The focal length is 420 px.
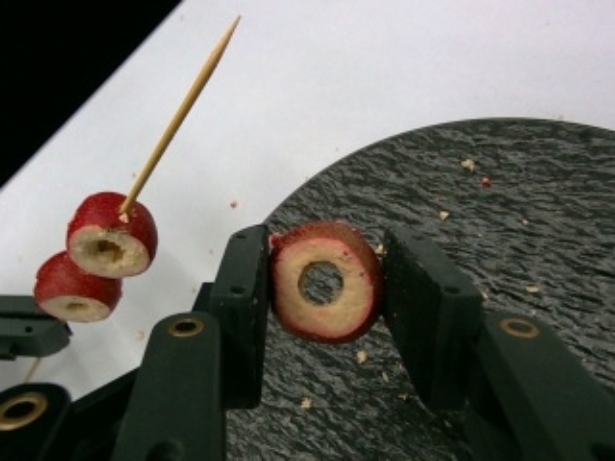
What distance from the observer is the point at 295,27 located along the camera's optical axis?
12.38 inches

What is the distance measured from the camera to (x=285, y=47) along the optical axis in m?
0.308

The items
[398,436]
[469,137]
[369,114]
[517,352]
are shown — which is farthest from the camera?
[369,114]

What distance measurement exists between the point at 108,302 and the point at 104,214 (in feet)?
0.133

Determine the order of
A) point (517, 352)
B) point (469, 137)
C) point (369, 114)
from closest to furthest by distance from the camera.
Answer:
point (517, 352)
point (469, 137)
point (369, 114)

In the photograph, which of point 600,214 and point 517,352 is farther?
point 600,214

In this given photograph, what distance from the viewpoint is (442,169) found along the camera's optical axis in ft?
0.599

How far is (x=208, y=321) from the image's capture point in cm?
6.8

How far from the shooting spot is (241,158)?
0.881ft

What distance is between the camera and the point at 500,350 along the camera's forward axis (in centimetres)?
6.2

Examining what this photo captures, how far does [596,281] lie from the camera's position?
14.5 centimetres

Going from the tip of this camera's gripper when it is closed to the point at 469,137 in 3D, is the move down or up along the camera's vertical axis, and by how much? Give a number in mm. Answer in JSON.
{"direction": "up", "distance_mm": 46}

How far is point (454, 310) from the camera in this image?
0.227 ft

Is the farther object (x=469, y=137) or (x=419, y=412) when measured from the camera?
(x=469, y=137)

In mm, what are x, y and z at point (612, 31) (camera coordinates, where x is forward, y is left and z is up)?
(200, -142, 93)

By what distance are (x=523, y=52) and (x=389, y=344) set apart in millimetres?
164

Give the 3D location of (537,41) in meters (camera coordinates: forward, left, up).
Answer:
(0.216, -0.116, 0.096)

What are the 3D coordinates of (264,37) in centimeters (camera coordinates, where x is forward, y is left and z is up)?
(32.7, 3.4, 15.2)

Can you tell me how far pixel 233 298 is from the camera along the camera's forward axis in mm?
69

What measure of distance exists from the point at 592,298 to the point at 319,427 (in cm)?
10.6

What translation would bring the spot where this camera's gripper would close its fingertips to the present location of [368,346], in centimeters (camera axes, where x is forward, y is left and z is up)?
(5.6, -2.0, -4.0)

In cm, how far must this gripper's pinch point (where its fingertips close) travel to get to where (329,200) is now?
8.8

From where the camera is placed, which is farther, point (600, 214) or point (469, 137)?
point (469, 137)

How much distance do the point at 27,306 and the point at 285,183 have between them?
0.474 feet

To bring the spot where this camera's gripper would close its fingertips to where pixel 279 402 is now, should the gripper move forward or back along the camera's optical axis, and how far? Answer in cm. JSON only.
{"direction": "forward", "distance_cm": 5.6}

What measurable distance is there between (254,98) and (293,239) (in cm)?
23.0

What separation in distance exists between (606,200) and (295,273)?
128 mm
